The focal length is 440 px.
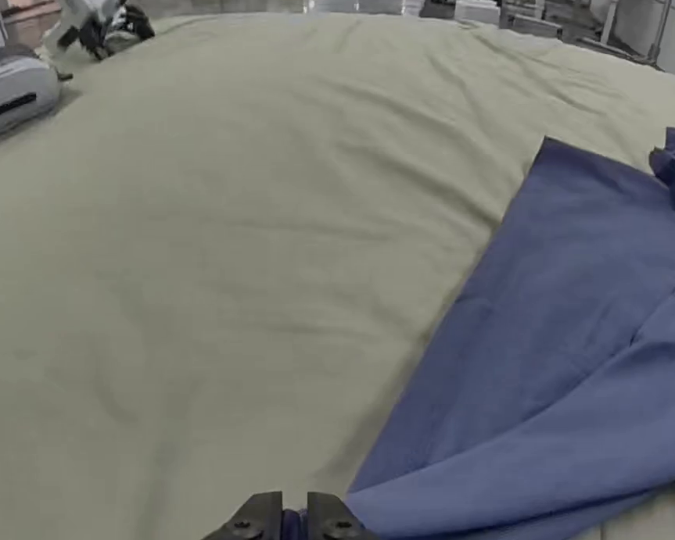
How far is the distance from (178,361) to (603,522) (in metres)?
0.224

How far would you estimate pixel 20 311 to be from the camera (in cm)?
23.4

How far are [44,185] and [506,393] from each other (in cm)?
39.9

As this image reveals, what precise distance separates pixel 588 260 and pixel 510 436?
16.0cm

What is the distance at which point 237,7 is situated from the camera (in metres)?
3.356

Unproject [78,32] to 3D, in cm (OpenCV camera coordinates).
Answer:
(-45.4, -44.5, 64.1)

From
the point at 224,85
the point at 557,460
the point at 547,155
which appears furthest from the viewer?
the point at 224,85

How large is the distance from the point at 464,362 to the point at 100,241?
0.251 metres

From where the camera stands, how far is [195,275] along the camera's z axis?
262 millimetres

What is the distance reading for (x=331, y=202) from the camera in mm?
319

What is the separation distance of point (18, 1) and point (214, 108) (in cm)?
740.2

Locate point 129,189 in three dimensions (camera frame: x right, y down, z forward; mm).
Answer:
(-167, -68, 329)

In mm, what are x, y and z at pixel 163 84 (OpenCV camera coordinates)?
(-219, -245, 513)

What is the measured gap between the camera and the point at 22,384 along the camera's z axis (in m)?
0.197

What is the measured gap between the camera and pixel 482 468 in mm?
164

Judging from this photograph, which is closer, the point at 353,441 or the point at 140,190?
the point at 353,441

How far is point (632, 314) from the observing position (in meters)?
0.244

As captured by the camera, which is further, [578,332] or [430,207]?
[430,207]

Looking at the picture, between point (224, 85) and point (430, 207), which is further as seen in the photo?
point (224, 85)

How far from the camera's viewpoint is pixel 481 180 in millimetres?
355

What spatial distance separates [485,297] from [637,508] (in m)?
0.144

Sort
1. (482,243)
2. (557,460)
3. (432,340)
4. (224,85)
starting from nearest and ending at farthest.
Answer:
(557,460) → (432,340) → (482,243) → (224,85)

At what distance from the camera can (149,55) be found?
629 mm
